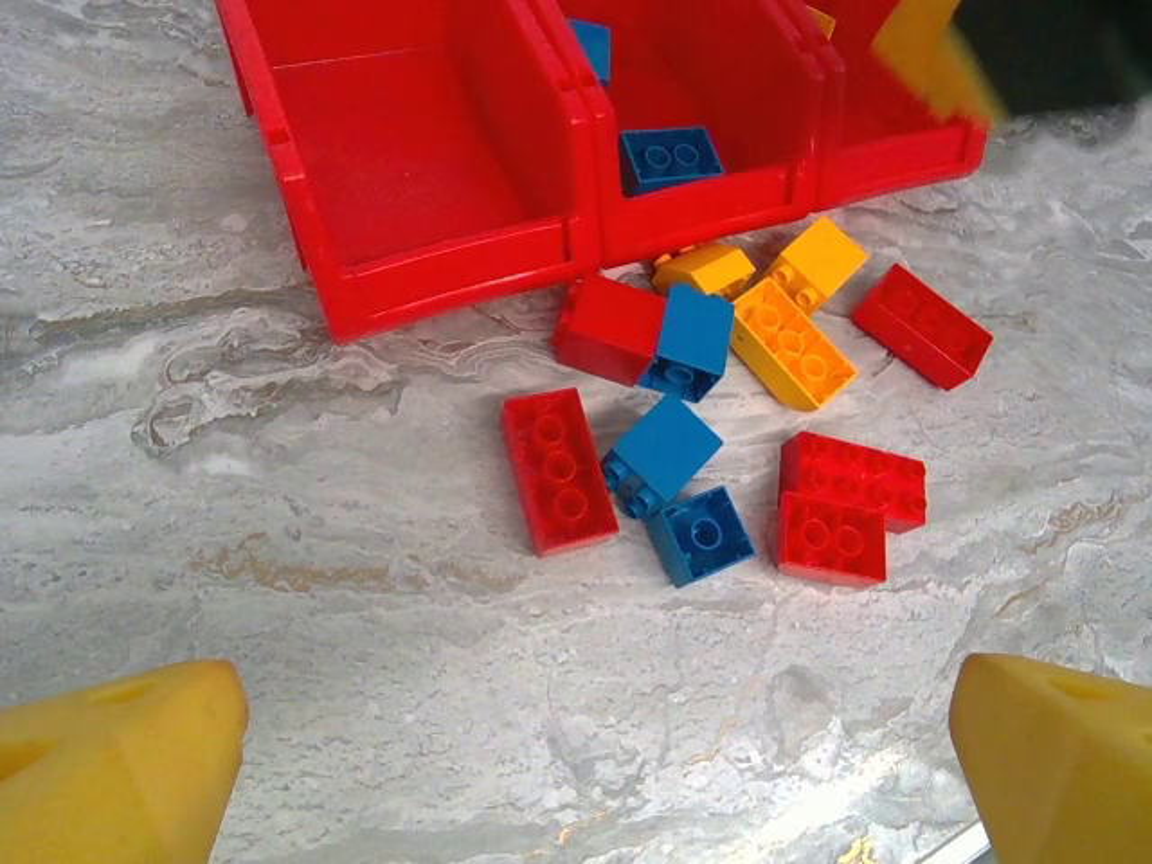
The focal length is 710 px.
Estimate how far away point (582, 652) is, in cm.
28.3
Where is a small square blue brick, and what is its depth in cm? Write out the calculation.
Position in the image: (697, 535)
Opposite edges: (659, 554), (738, 518)
Apparent size = √((738 − 659)² + (554 − 518)²) = 87 px
Physical size ≈ 3.6 cm
Depth = focal length × physical size / apparent size = 710 × 3.6 / 87 = 29.4 cm
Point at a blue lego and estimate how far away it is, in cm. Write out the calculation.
Position in the image: (670, 445)
Opposite edges: (618, 497), (699, 417)
Apparent size = √((699 − 618)² + (497 − 417)²) = 114 px
Physical size ≈ 4.7 cm
Depth = focal length × physical size / apparent size = 710 × 4.7 / 114 = 29.3 cm
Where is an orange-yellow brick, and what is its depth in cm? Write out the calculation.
Position in the image: (778, 341)
Opposite edges: (740, 301), (831, 399)
Apparent size = √((831 − 740)² + (399 − 301)²) = 134 px
Physical size ≈ 6.3 cm
Depth = focal length × physical size / apparent size = 710 × 6.3 / 134 = 33.4 cm
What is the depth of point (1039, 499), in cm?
35.9
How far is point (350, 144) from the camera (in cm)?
34.2
